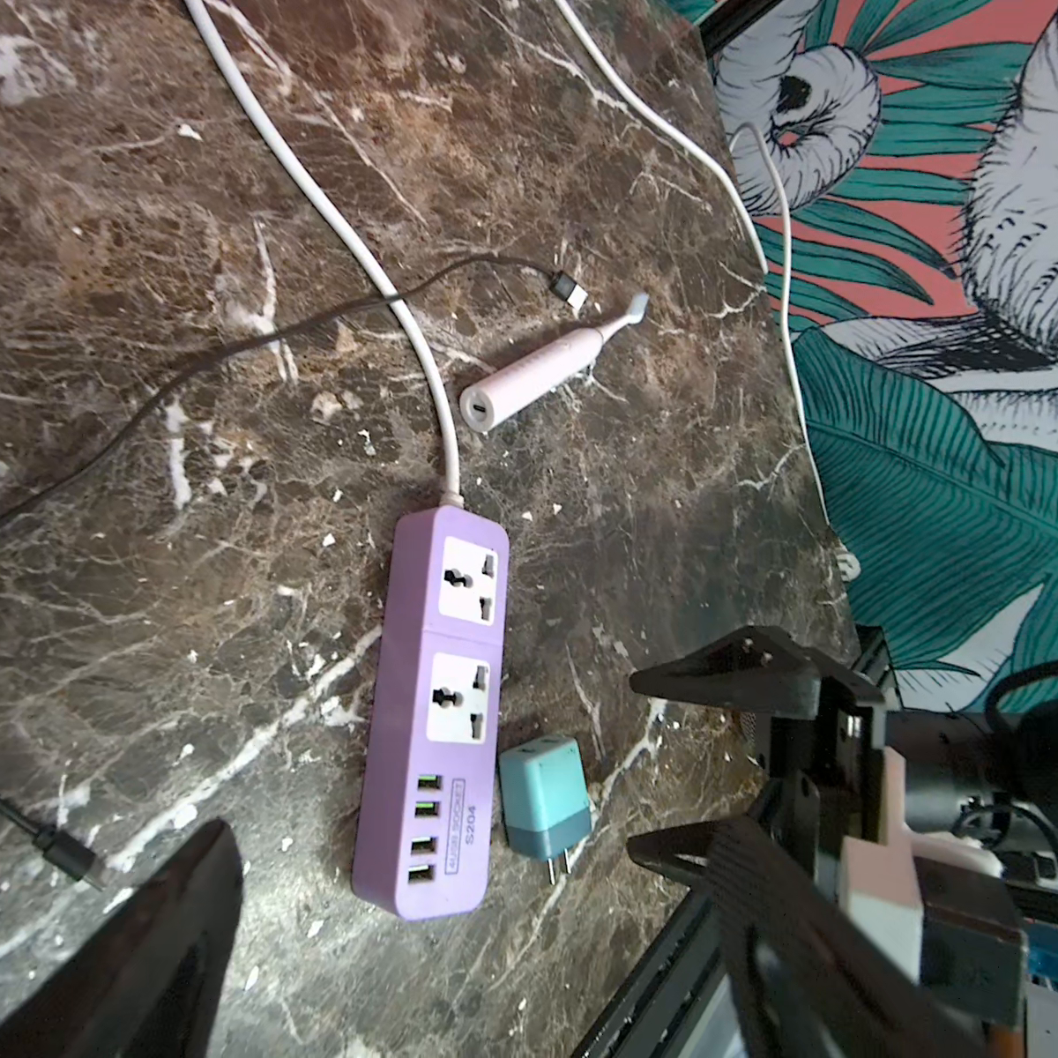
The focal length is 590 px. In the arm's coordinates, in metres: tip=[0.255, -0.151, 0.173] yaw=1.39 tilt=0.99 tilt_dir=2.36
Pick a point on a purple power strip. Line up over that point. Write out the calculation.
Purple power strip: pixel (426, 817)
Spot straight below the gripper: (176, 770)
Error right in the image ≈ 0.088 m
Error up in the image ≈ -0.020 m
Image right, in the arm's axes = (cos(yaw), sin(yaw)) = (cos(1.39), sin(1.39)) = (0.180, 0.984)
Image up, in the arm's axes = (-sin(yaw), cos(yaw)) = (-0.984, 0.180)
Move = error right × image right + error up × image up = 0.088 × (0.180, 0.984) + (-0.020) × (-0.984, 0.180) = (0.036, 0.083) m
Goal = tip + move = (0.255, -0.151) + (0.036, 0.083) = (0.291, -0.068) m
Distance to move = √(0.036² + 0.083²) = 0.090 m
Lined up before the move (within 0.02 m)? 0.090 ≥ 0.02, so no
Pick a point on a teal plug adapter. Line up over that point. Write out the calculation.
Teal plug adapter: pixel (543, 787)
Spot straight below the gripper: (176, 770)
Error right in the image ≈ 0.156 m
Error up in the image ≈ -0.014 m
Image right, in the arm's axes = (cos(yaw), sin(yaw)) = (cos(1.39), sin(1.39)) = (0.180, 0.984)
Image up, in the arm's axes = (-sin(yaw), cos(yaw)) = (-0.984, 0.180)
Move = error right × image right + error up × image up = 0.156 × (0.180, 0.984) + (-0.014) × (-0.984, 0.180) = (0.042, 0.151) m
Goal = tip + move = (0.255, -0.151) + (0.042, 0.151) = (0.297, 0.000) m
Distance to move = √(0.042² + 0.151²) = 0.157 m
Lined up before the move (within 0.02 m)? 0.157 ≥ 0.02, so no
